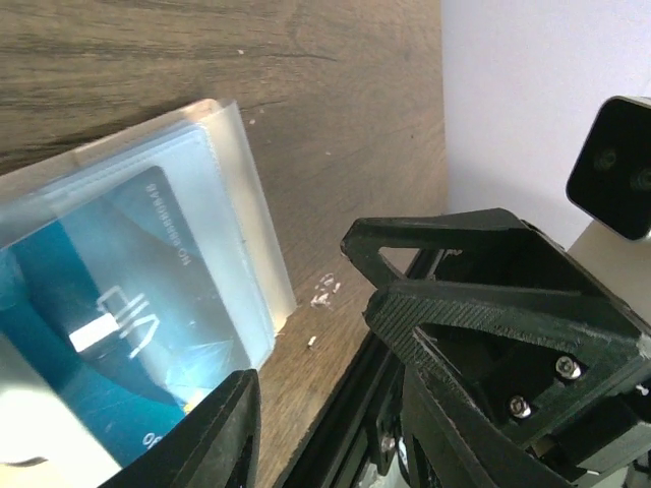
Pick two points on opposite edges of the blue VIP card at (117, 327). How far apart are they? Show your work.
Physical span: about 5.4 cm
Opposite edges: (38, 371), (210, 276)
Span in the image = sqrt((210 - 38)^2 + (371 - 276)^2) = 196 px
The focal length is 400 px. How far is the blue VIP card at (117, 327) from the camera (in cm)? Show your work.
Distance = focal length * physical span / span in the image = 400 * 5.4 / 196 = 11.0 cm
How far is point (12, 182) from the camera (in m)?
0.090
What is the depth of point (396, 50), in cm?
33.8
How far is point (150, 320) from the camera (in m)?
0.116
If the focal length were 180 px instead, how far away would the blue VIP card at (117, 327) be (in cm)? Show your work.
Distance = focal length * physical span / span in the image = 180 * 5.4 / 196 = 5.0 cm
